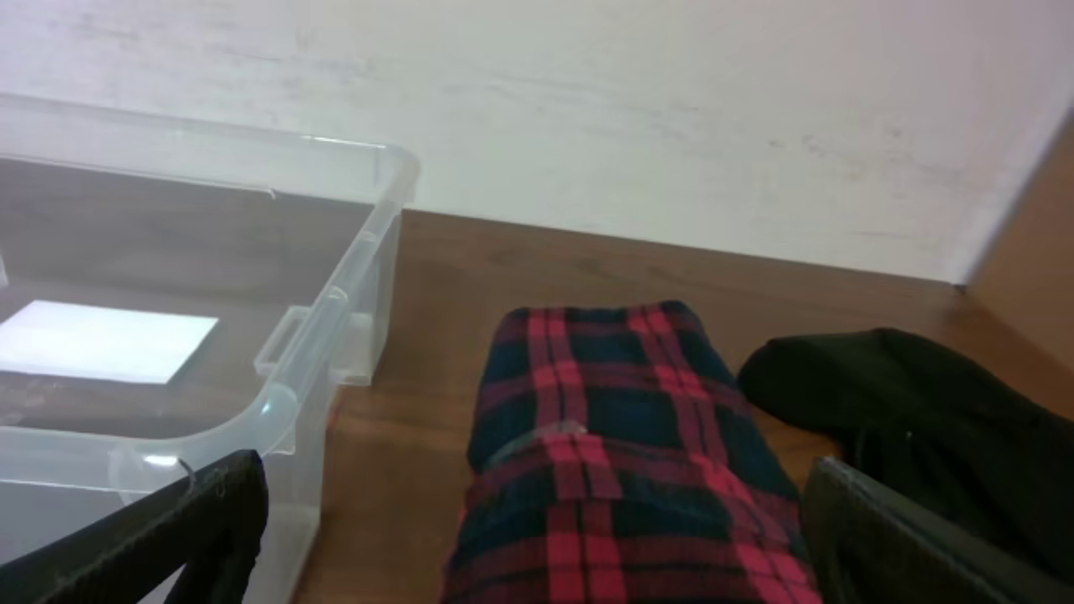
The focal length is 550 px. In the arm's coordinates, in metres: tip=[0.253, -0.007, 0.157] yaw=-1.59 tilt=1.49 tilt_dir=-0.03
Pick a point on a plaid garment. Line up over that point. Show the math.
Plaid garment: at (631, 495)
Going straight down, the gripper lands: below the image
Error right in the image: about 0.052 m
Error up in the image: about 0.095 m
Image right, in the arm's axes = (cos(yaw), sin(yaw)) = (cos(-1.59), sin(-1.59)) = (-0.019, -1.000)
Image up, in the arm's axes = (-sin(yaw), cos(yaw)) = (1.000, -0.019)
Move = error right * image right + error up * image up = 0.052 * (-0.019, -1.000) + 0.095 * (1.000, -0.019) = (0.094, -0.054) m
Goal = tip + move = (0.253, -0.007) + (0.094, -0.054) = (0.347, -0.061) m
Distance to move = sqrt(0.094^2 + (-0.054)^2) = 0.108 m
Already lined up (within 0.02 m)? 0.108 >= 0.02, so no
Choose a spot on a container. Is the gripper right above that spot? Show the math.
Container: at (177, 217)
Going straight down, the gripper lands: below the image
Error right in the image: about -0.231 m
Error up in the image: about 0.272 m
Image right, in the arm's axes = (cos(yaw), sin(yaw)) = (cos(-1.59), sin(-1.59)) = (-0.019, -1.000)
Image up, in the arm's axes = (-sin(yaw), cos(yaw)) = (1.000, -0.019)
Move = error right * image right + error up * image up = -0.231 * (-0.019, -1.000) + 0.272 * (1.000, -0.019) = (0.276, 0.226) m
Goal = tip + move = (0.253, -0.007) + (0.276, 0.226) = (0.529, 0.219) m
Distance to move = sqrt(0.276^2 + 0.226^2) = 0.357 m
Lined up (within 0.02 m)? 0.357 >= 0.02, so no
